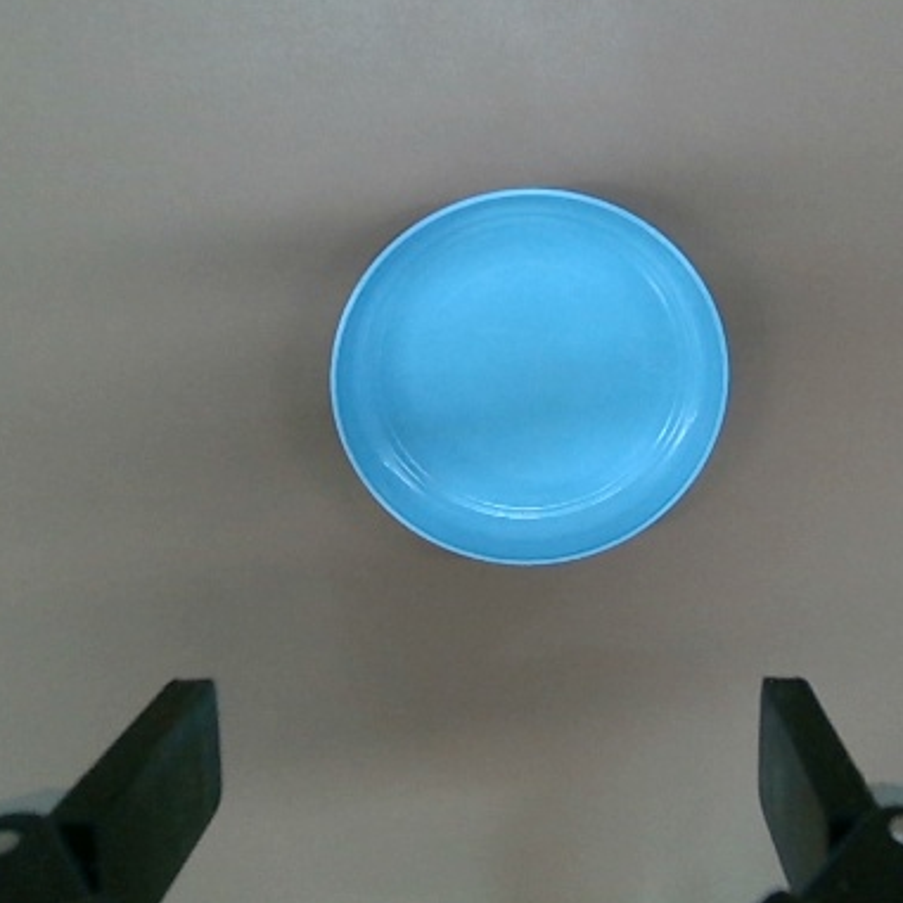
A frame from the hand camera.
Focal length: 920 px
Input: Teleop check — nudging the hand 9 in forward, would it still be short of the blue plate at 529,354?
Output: Yes.
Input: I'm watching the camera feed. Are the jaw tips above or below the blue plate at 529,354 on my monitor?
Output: Below.
